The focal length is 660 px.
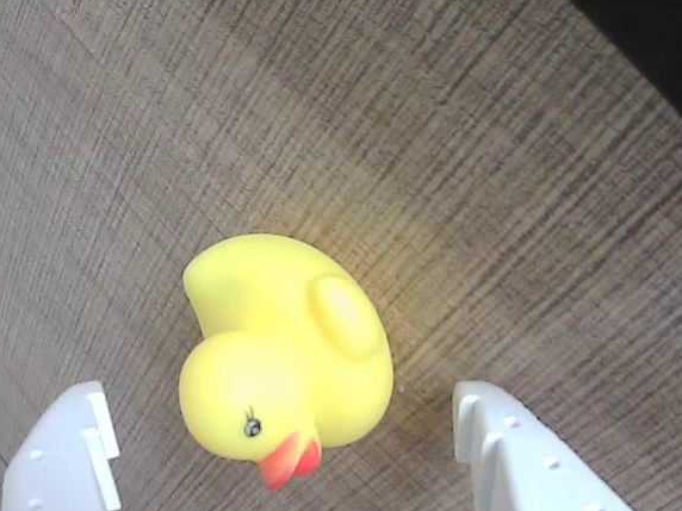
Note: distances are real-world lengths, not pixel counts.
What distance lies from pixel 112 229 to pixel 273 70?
54mm

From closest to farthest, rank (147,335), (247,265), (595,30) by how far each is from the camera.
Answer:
(595,30) < (247,265) < (147,335)

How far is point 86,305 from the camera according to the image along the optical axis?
140mm

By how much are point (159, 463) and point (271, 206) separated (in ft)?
0.284

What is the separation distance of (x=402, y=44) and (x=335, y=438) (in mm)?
59

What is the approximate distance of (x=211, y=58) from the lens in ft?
0.315

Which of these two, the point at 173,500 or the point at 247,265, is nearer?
the point at 247,265

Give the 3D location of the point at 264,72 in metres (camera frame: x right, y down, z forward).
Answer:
(-0.012, -0.027, 0.092)

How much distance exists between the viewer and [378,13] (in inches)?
3.14

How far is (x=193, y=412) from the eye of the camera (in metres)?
0.088

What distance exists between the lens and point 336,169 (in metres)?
0.093

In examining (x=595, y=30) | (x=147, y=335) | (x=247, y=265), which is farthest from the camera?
(x=147, y=335)

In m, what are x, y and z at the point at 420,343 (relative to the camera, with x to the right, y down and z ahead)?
(0.012, 0.013, 0.098)

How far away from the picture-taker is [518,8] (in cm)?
7.1

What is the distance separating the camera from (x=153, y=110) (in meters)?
0.107

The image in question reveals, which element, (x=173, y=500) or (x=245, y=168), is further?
(x=173, y=500)

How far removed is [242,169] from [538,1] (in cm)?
5.3

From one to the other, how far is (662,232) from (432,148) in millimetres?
32

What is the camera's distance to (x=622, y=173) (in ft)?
0.236

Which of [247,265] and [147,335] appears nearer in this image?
[247,265]

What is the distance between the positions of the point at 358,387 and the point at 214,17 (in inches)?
2.37

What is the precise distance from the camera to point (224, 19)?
0.301 ft

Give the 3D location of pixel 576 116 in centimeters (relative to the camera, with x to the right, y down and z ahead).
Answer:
(2.8, -1.7, 7.2)
